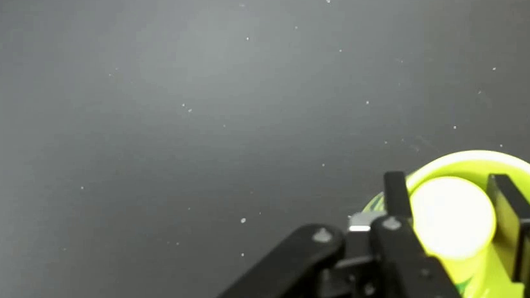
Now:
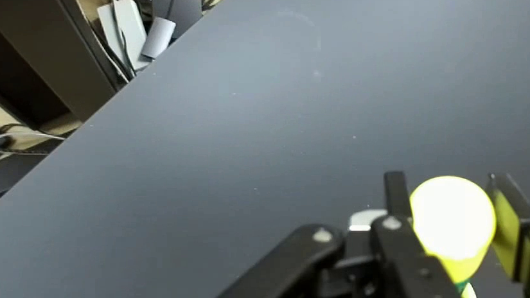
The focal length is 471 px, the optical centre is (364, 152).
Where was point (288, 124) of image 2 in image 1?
out of view
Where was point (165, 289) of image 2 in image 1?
[67, 280]
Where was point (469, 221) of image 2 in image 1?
moved
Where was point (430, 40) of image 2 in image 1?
out of view
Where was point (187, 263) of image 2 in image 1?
[95, 235]
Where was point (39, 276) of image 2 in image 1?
out of view
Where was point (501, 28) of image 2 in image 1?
out of view
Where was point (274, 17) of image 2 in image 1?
out of view
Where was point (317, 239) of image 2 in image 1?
on the gripper
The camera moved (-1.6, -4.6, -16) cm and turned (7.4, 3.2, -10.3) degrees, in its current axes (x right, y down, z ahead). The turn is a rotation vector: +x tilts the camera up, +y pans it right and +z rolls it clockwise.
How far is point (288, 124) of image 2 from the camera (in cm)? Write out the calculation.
In image 1: out of view, so can't triangulate
Depth ≈ 45.2 cm
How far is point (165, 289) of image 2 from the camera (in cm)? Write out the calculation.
In image 1: (67, 280)
Lens distortion: small
With the camera's turn undone = (67, 280) rotated by (-7.4, -3.2, 10.3) degrees = (-9, 291)
Shift in x = -9 - 165 = -174 px
Pixels from centre = -9 - 364 = -373 px
Depth = (focal length × move right - pixels from centre × move ahead) / shift = (471 × (-1.6) - (-373) × (-16)) / (-174) = (-753.6 - 5968) / (-174) = -6721.6 / (-174) = 38.6 cm
